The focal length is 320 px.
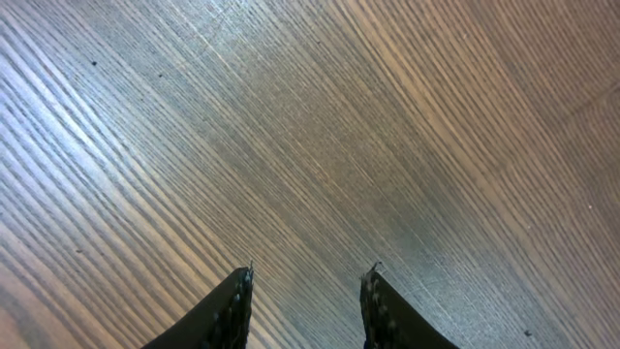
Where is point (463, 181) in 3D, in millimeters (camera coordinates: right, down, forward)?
(80, 3, 163)

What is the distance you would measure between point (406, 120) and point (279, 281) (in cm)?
11.0

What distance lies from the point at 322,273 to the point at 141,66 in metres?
0.14

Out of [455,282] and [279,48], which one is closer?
[279,48]

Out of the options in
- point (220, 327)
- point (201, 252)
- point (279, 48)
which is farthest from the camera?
point (201, 252)

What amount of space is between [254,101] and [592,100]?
168 mm

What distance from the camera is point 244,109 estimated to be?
0.508 ft

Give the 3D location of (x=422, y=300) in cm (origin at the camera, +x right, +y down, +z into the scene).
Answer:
(6.4, 7.1, 17.9)

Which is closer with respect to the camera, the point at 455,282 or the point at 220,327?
the point at 220,327

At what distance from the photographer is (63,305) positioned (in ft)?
0.59

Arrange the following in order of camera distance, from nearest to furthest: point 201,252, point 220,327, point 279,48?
point 220,327, point 279,48, point 201,252

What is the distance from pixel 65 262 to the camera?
0.569 feet

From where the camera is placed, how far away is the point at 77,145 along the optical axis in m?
0.16

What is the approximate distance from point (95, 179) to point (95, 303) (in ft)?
0.24

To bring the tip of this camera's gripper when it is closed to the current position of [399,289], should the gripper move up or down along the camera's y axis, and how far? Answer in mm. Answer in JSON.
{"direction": "down", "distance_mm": 31}

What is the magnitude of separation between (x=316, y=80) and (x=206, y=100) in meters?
0.05

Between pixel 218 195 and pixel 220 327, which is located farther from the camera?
pixel 218 195

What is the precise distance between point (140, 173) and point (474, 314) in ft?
0.66

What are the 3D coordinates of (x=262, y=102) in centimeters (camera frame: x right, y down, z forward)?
(-2.4, -3.6, 15.4)

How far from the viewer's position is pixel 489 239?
0.17m

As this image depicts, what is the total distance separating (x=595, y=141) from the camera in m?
0.16

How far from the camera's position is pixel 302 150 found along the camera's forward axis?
6.28 inches

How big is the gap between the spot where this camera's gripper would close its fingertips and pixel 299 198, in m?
0.07

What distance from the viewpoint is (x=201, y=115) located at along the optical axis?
156 millimetres

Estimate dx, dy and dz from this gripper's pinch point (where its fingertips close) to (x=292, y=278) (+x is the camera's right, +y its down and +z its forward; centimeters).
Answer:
(-0.9, 2.4, 8.0)

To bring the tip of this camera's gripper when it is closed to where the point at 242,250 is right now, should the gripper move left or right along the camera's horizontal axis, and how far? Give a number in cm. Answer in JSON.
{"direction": "left", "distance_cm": 3.6}

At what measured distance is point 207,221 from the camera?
168 millimetres
